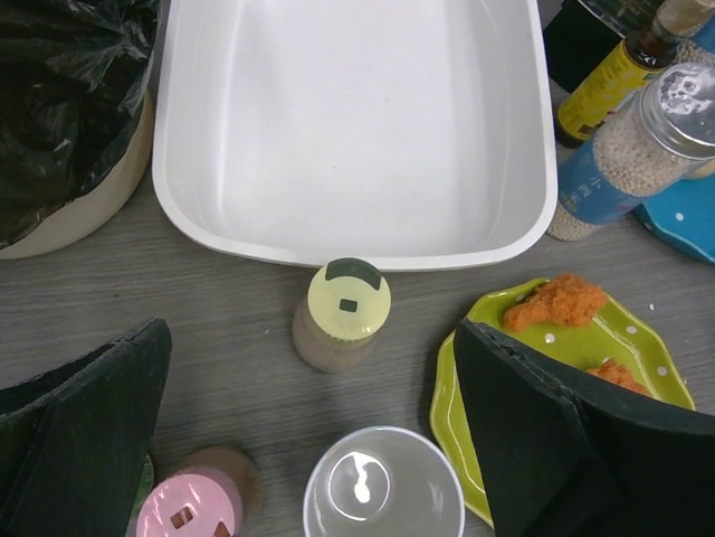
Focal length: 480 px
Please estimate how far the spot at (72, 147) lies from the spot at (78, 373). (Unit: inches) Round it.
8 in.
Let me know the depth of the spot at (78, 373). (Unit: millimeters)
95 mm.
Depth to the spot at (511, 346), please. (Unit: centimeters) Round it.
12 cm.
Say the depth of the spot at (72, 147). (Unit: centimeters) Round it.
25 cm.
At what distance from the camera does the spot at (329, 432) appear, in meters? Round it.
0.35 m.
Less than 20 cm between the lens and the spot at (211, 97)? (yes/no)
No.
